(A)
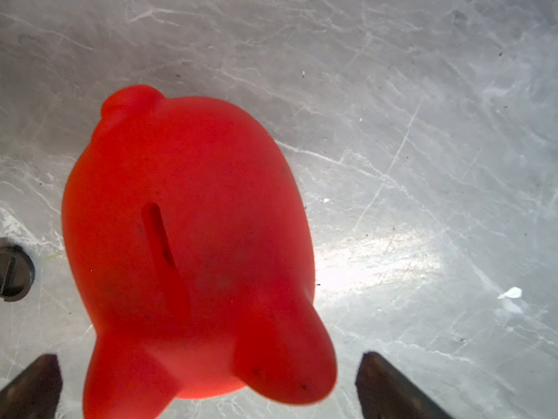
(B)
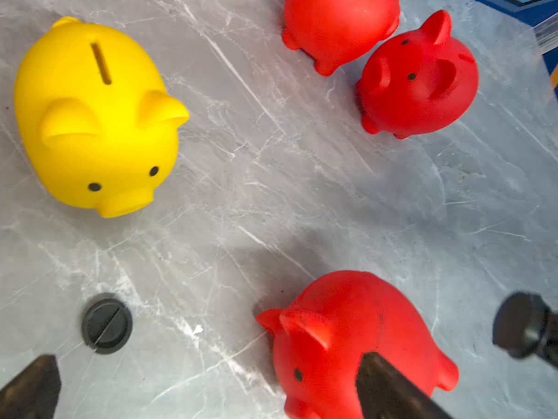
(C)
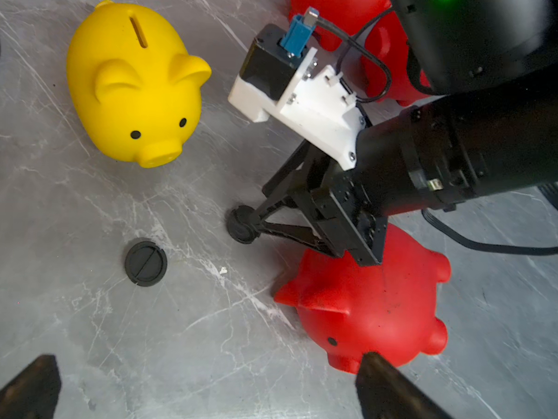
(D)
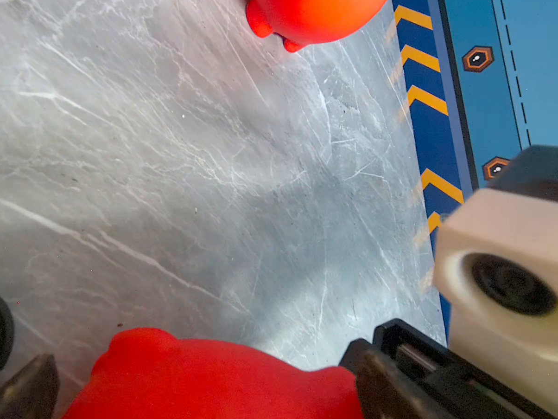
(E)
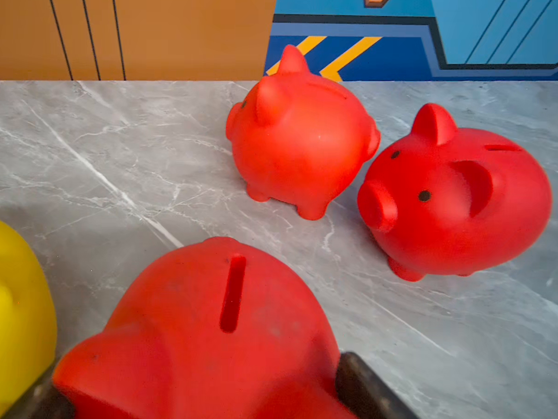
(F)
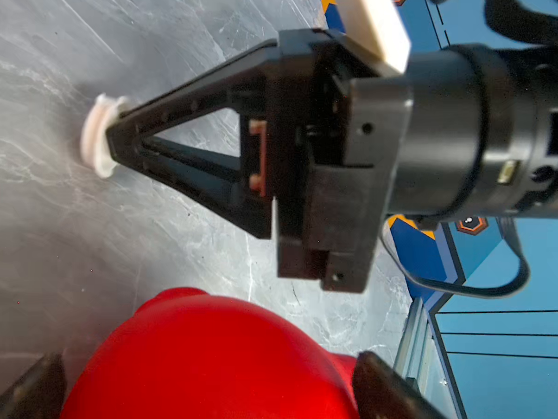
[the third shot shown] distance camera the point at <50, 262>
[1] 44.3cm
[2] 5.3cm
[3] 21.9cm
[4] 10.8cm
[3]
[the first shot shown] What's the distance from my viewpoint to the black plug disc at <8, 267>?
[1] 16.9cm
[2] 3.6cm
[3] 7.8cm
[1]
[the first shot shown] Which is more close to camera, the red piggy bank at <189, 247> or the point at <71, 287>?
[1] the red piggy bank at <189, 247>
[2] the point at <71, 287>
[1]
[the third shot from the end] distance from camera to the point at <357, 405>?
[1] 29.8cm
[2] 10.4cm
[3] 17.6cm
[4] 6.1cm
[2]
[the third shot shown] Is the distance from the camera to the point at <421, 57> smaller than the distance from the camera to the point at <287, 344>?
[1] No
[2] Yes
[2]
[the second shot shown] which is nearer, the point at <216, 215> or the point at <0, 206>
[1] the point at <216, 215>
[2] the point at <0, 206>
[2]
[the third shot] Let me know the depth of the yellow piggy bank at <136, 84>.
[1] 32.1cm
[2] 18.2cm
[2]
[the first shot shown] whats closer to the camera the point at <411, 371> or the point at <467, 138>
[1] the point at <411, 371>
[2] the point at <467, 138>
[2]
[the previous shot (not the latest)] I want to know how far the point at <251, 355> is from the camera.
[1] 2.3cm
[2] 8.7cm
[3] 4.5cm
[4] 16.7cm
[2]
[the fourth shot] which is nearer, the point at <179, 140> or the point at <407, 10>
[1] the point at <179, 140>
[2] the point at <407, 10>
[1]
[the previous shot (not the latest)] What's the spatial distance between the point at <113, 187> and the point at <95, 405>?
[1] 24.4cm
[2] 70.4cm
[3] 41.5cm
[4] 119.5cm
[1]
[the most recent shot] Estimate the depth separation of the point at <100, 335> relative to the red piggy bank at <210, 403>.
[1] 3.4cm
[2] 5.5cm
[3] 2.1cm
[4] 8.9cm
[2]
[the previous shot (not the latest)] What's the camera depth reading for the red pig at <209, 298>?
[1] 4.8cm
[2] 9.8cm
[2]
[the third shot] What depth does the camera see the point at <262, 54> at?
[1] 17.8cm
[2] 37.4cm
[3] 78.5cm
[1]
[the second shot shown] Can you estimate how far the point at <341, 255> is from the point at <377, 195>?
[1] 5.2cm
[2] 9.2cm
[2]
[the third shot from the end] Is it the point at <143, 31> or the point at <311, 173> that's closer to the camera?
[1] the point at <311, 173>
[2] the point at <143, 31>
[2]
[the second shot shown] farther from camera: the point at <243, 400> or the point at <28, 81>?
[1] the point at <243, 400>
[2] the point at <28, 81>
[1]
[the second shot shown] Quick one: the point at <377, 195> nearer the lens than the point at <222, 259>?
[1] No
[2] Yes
[1]
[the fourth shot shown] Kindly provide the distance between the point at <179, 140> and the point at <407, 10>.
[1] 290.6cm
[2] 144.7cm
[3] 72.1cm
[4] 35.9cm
[3]
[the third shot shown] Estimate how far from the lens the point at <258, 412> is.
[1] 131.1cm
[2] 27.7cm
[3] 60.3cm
[2]
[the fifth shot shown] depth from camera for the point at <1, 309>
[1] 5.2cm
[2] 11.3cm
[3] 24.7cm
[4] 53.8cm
[2]
